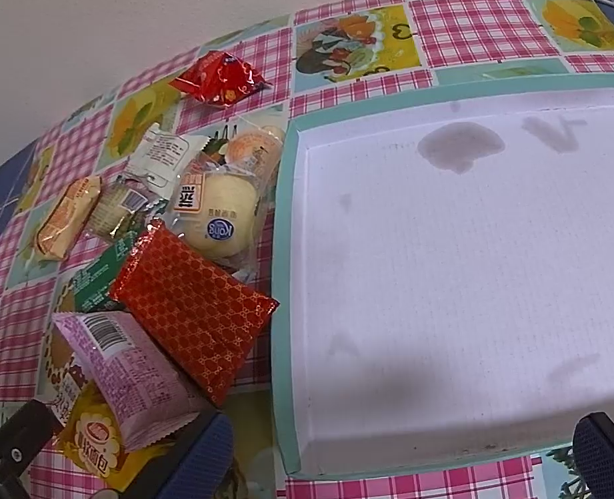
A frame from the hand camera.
The depth of the spot at (496, 87) exceeds that of the spot at (87, 406) by 5 centimeters.
The depth of the spot at (303, 403) exceeds that of the spot at (549, 365) by 3 centimeters.
The depth of the spot at (267, 59) exceeds that of the spot at (413, 312) by 19 centimeters.
The camera is separated from the spot at (600, 363) by 16 centimeters.
From the spot at (413, 312) to the spot at (303, 403) it is 8 centimeters.
